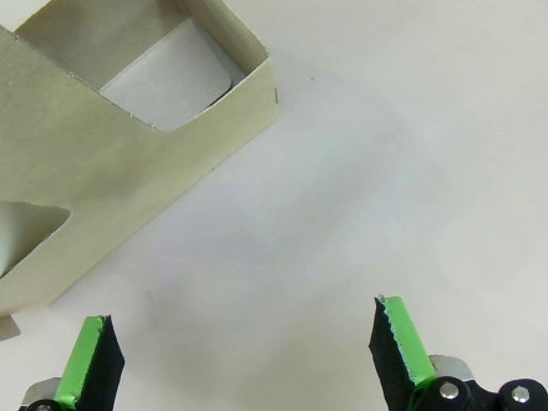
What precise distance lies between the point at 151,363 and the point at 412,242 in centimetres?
16.0

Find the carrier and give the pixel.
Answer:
[137,143]

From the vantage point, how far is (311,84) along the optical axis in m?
0.246

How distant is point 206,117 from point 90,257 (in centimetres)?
10.6

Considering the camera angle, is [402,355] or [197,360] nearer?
[402,355]

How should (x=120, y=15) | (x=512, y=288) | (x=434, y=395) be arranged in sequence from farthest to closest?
(x=512, y=288), (x=120, y=15), (x=434, y=395)

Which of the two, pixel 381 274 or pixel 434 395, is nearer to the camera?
pixel 434 395

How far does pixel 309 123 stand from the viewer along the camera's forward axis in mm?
245

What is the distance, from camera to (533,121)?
238mm

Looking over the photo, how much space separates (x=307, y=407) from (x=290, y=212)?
0.357 feet

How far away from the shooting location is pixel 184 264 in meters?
0.242

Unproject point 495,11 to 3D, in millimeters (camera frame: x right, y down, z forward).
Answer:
(142, -121, 244)

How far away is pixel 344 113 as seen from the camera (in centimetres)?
24.4

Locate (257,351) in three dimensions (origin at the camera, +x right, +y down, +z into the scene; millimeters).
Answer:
(-8, 79, 236)

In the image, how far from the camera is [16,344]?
24.3 centimetres

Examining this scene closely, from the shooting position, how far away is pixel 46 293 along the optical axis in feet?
0.730

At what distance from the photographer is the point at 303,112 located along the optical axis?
0.245 metres

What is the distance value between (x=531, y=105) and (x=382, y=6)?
0.353 ft
